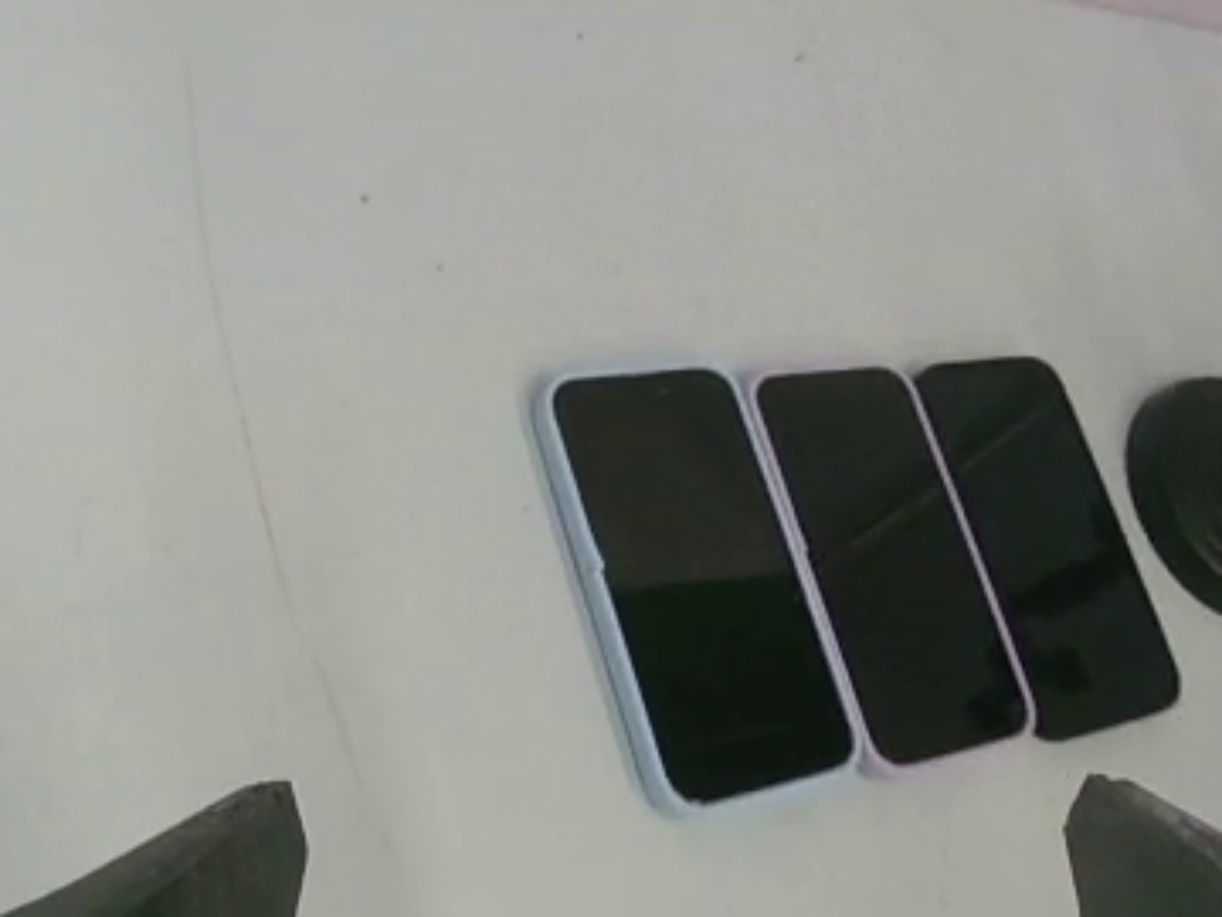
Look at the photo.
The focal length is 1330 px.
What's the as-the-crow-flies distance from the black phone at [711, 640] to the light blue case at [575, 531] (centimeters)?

5.5 centimeters.

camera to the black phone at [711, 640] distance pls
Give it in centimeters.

42.6 centimeters.

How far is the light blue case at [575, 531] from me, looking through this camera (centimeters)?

42.3 centimeters.

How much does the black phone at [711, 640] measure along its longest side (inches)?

5.7 inches.

